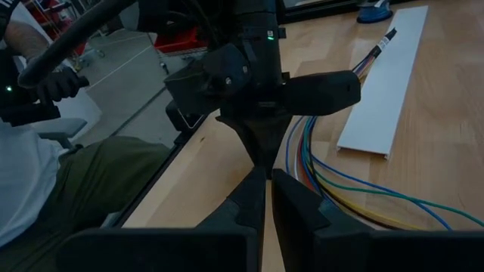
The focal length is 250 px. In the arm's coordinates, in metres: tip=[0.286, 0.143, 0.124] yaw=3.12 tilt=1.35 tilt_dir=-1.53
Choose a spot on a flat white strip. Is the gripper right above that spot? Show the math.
Flat white strip: pixel (383, 78)
Going straight down, the gripper lands: below the image
Offset right in the image ~ 0.159 m
Offset up in the image ~ 0.238 m
Image right, in the arm's axes = (cos(yaw), sin(yaw)) = (cos(3.12), sin(3.12)) = (-1.000, 0.022)
Image up, in the arm's axes = (-sin(yaw), cos(yaw)) = (-0.022, -1.000)
Move = offset right * image right + offset up * image up = 0.159 * (-1.000, 0.022) + 0.238 * (-0.022, -1.000) = (-0.164, -0.235) m
Goal = tip + move = (0.286, 0.143) + (-0.164, -0.235) = (0.122, -0.092) m
Length of the move = sqrt((-0.164)**2 + (-0.235)**2) = 0.287 m
Lined up (within 0.02 m)? 0.287 >= 0.02, so no
